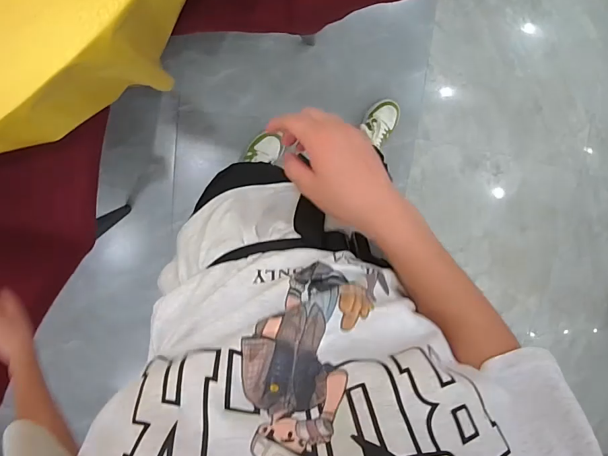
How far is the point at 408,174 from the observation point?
146.7 centimetres

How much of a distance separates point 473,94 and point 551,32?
0.452 meters

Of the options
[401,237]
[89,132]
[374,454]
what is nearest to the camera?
[374,454]

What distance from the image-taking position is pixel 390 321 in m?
0.313

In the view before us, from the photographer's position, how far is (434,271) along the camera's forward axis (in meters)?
0.356

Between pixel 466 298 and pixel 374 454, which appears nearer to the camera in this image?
pixel 374 454

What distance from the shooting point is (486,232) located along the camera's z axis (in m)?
1.577

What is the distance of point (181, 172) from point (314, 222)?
109.1cm

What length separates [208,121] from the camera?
4.448ft

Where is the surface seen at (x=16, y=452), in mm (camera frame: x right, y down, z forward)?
(-249, 192, 254)

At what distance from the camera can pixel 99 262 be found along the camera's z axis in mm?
1541

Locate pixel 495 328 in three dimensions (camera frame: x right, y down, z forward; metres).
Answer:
(0.184, 0.097, 0.361)

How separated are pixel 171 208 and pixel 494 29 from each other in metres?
1.354

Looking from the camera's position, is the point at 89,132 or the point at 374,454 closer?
the point at 374,454

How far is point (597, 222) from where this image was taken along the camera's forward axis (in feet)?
5.417

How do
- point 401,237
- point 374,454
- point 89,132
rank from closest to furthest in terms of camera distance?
point 374,454, point 401,237, point 89,132

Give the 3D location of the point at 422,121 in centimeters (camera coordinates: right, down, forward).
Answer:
(42.0, -37.9, 139.9)

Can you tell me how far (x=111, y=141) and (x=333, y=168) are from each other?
1260mm

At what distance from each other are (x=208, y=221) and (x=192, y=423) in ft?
1.024

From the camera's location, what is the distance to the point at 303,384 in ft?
0.811

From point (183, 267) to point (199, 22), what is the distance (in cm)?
61.4

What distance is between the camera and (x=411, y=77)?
1.345m
